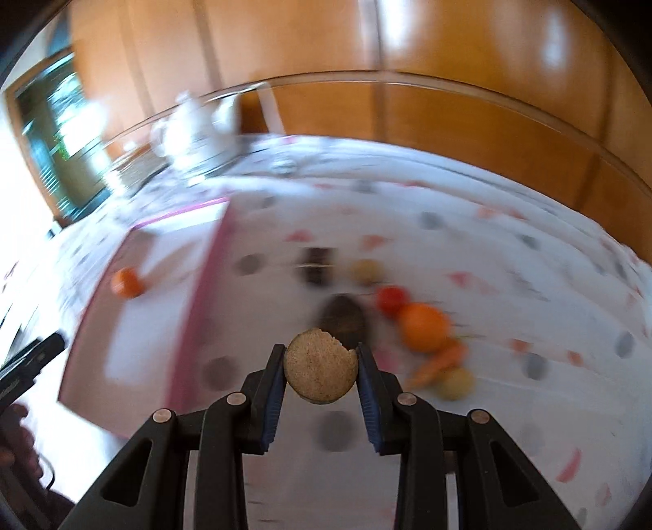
If objects are stored in an array ordered by image column, with index 0 at the left, which gets the last index: the yellow-green fruit at column 456, row 383 or the pale round fruit at column 320, row 369?
A. the pale round fruit
B. the yellow-green fruit

B

If this photo were rotated 90 degrees counterclockwise, would the yellow-green fruit at column 456, row 383 be above or below the pale round fruit at column 320, row 369?
A. below
B. above

B

